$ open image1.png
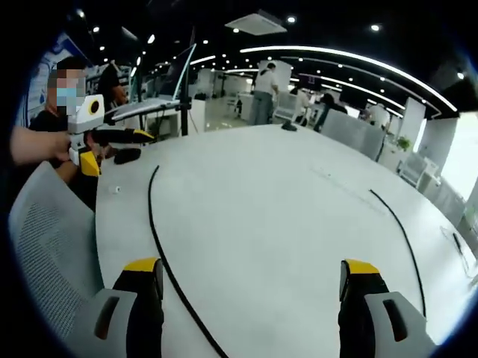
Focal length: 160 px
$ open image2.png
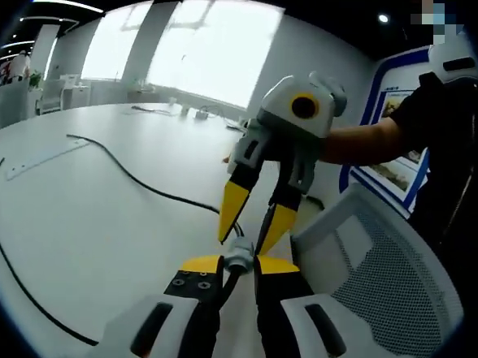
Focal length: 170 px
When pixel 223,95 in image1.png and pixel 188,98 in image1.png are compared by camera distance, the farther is pixel 223,95 in image1.png.
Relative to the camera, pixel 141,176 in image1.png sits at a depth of 338 mm.
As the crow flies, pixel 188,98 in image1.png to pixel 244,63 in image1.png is 5883 mm.
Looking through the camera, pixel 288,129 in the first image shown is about 887 mm away.
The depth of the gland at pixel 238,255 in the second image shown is 114 mm.
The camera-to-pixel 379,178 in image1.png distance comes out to 524 mm.
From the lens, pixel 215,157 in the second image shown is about 573 mm away.
